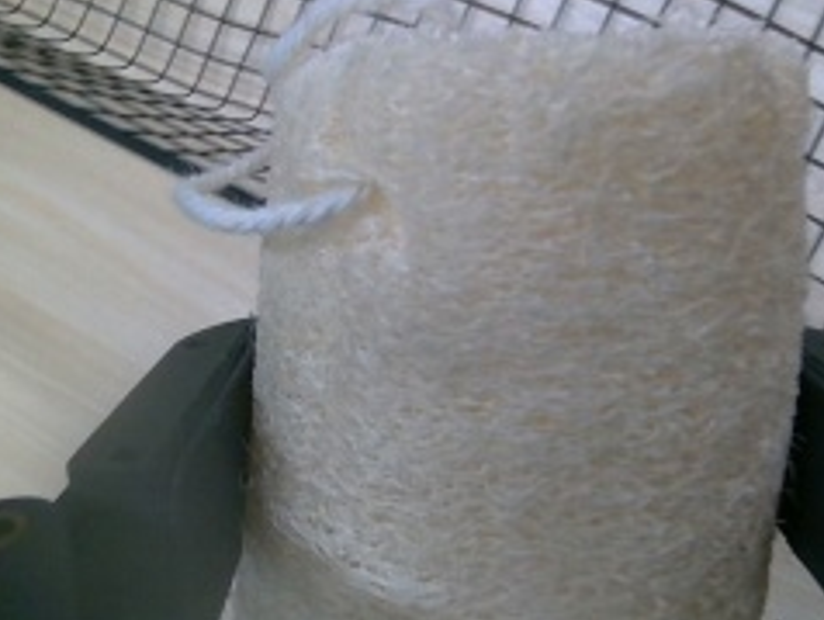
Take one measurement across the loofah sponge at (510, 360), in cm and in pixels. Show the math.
Real size ≈ 5.4 cm
Opposite edges: (257, 360), (798, 360)
Size in the image = 798 - 257 = 541 px
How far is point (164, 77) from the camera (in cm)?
25.4
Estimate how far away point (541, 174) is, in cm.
6.2
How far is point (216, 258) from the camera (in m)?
0.260
